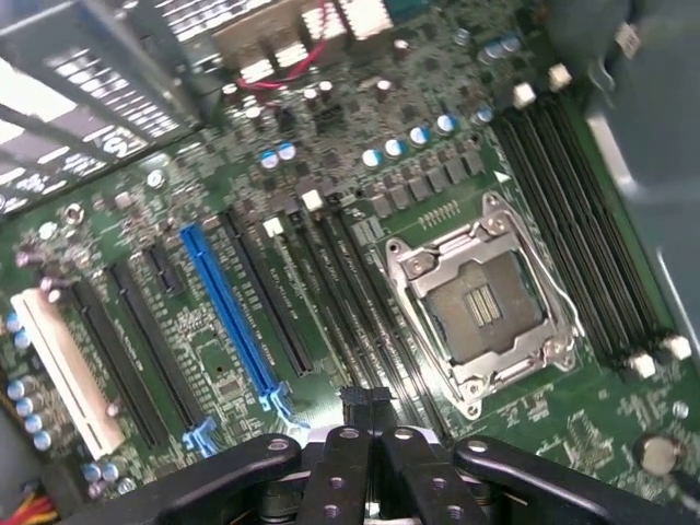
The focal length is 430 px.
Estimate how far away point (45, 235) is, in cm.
21.1
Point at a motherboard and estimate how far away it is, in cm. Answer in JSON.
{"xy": [399, 221], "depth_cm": 22.0}
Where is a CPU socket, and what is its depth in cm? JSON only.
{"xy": [479, 298], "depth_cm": 22.2}
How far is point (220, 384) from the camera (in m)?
0.22
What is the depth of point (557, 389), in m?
0.23
